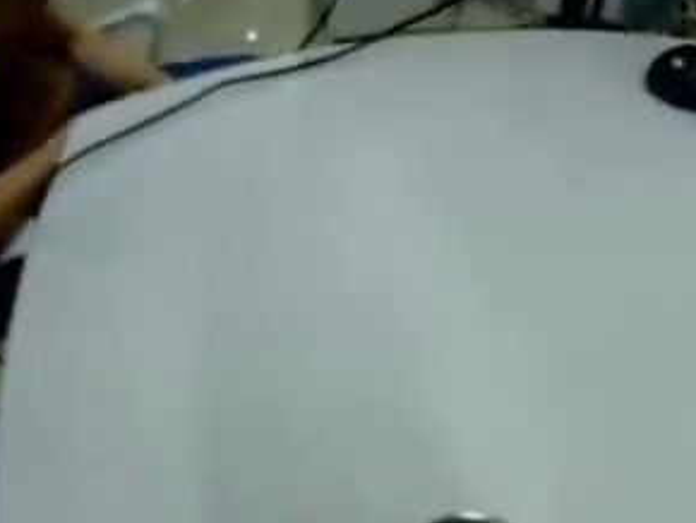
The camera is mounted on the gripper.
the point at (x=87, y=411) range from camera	8.0 in
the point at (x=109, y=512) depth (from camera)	6.9 in
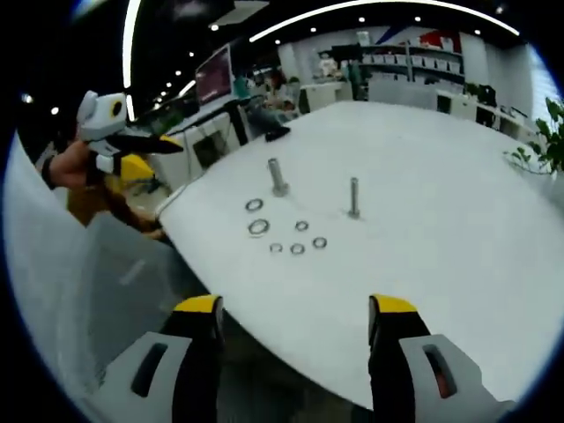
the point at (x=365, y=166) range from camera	14.0 in
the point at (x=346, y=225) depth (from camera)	9.9 in
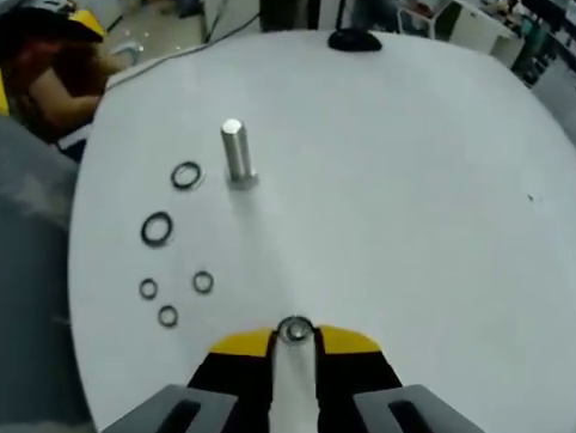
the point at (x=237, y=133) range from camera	7.0 in
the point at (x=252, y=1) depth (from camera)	54.1 in
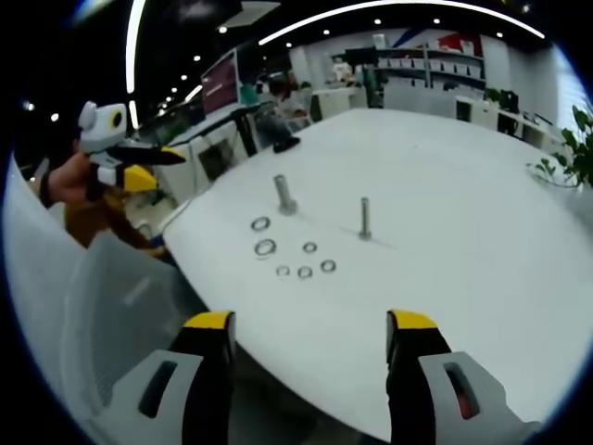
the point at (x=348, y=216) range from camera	11.8 in
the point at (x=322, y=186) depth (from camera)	15.1 in
